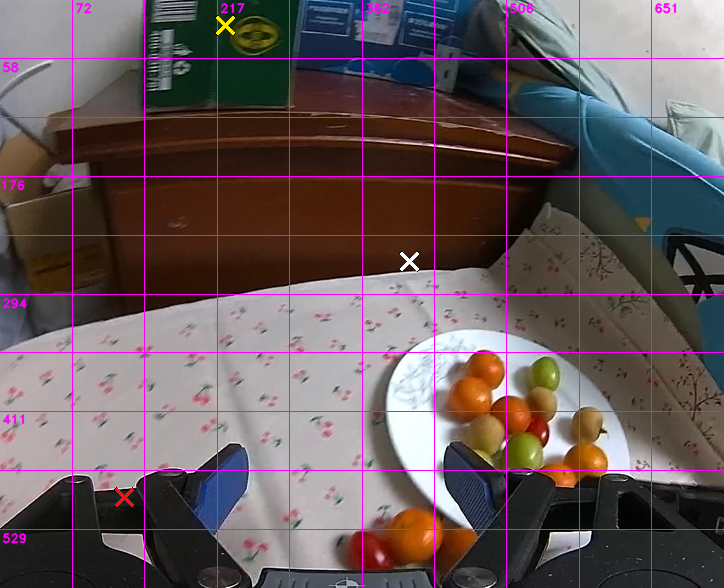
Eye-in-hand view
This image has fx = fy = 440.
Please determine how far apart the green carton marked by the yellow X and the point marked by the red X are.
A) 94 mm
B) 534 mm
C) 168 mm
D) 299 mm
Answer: D
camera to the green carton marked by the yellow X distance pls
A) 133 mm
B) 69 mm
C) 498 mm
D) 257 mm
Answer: D
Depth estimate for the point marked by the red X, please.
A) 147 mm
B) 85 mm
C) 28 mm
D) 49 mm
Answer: B
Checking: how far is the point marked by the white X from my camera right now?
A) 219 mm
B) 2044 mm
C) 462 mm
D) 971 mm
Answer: C
